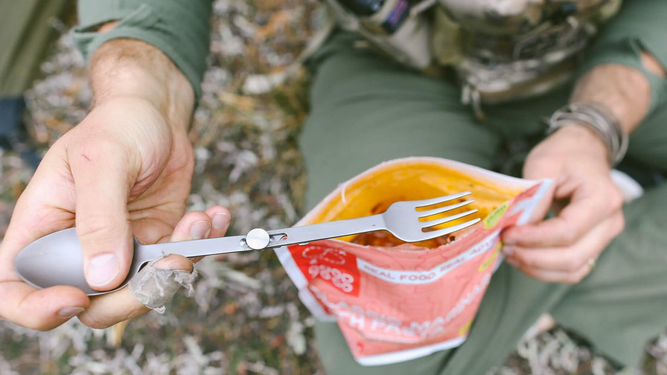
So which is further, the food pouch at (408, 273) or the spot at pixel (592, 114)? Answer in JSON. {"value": "spot at pixel (592, 114)"}
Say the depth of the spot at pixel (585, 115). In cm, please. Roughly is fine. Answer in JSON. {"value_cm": 41}
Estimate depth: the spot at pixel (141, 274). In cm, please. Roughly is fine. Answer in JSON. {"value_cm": 26}
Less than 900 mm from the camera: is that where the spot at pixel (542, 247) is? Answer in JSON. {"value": true}
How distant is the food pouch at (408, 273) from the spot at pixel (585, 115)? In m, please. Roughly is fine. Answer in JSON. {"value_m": 0.19}
